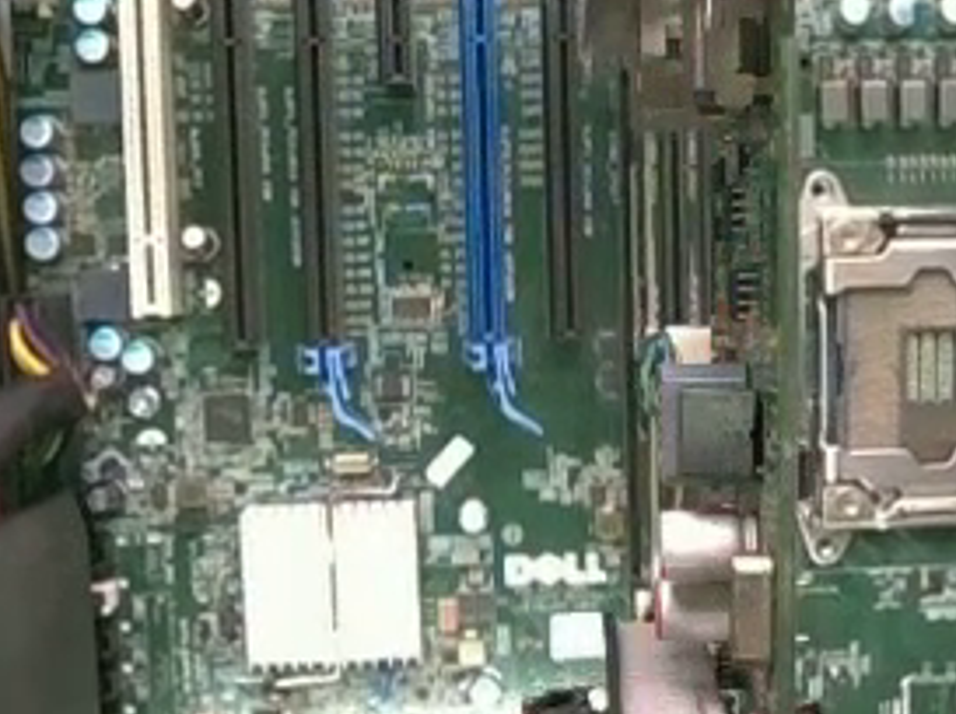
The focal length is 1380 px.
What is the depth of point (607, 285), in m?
0.355
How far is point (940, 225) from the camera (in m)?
0.358
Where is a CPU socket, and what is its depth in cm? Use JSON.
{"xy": [936, 306], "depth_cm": 36.1}
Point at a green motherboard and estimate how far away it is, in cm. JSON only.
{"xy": [383, 376], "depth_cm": 35.2}
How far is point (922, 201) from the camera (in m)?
0.361
